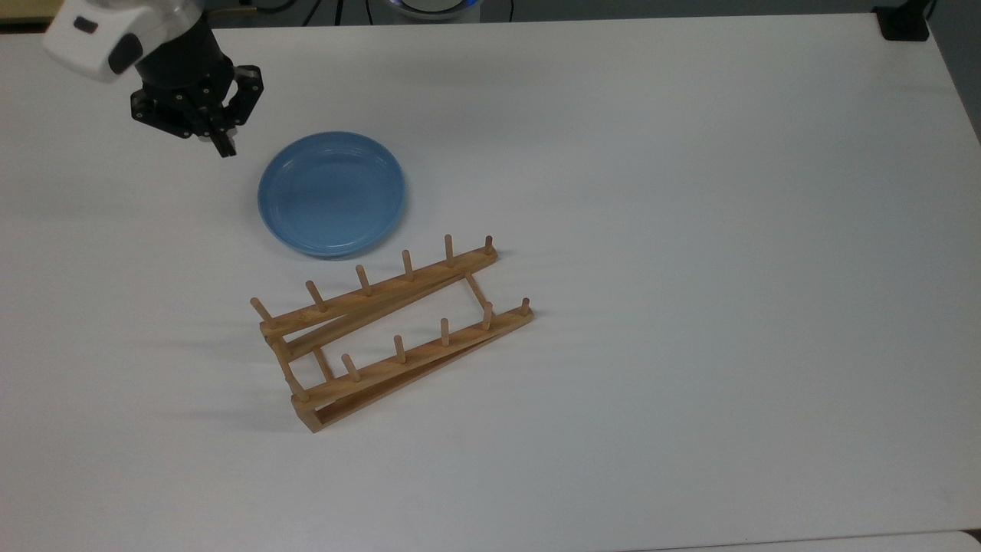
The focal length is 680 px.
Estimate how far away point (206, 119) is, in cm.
70.0
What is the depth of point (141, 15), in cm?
52.8
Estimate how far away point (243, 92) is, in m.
0.666
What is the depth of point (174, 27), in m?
0.556
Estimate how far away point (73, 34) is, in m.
0.527
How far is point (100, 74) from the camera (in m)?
0.525
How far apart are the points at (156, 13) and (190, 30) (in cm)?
5.0
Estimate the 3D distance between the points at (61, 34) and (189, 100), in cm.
13.3
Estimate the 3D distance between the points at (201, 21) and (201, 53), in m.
0.026
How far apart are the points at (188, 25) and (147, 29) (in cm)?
3.6
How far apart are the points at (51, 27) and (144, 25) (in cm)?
7.1
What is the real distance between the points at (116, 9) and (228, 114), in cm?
17.6
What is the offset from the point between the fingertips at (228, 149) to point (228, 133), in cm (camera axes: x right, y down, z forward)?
1.1, -1.2, -2.9
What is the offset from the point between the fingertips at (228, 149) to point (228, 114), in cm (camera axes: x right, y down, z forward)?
1.7, -2.8, -4.5
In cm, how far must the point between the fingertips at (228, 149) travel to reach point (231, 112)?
5.7
